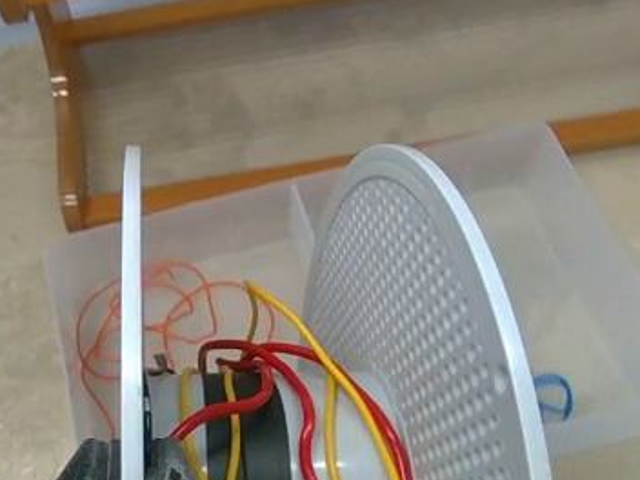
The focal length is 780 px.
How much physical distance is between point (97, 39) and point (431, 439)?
1.606 feet

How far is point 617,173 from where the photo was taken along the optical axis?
0.523 metres

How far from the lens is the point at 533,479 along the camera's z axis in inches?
4.92

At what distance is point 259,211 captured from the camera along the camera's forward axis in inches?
18.03

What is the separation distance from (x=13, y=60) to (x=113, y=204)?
186 mm

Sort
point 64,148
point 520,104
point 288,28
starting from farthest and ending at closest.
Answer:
1. point 288,28
2. point 520,104
3. point 64,148

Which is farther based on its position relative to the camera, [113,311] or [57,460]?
[113,311]

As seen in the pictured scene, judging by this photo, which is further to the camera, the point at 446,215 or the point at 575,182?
the point at 575,182

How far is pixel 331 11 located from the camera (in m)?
0.600

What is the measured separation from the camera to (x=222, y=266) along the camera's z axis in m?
0.472

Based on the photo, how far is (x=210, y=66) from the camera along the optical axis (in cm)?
57.1

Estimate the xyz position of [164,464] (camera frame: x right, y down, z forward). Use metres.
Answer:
(-0.024, 0.035, 0.119)

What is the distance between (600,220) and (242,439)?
1.009 feet

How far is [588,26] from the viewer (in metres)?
0.593

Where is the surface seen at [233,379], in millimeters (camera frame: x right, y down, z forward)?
(-21, 34, 188)

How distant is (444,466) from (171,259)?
33.4 centimetres

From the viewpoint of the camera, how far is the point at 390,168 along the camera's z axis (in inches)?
7.47

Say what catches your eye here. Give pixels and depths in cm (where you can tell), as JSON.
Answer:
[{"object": "cables", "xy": [266, 357]}, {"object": "spool", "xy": [433, 353], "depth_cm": 16.3}]
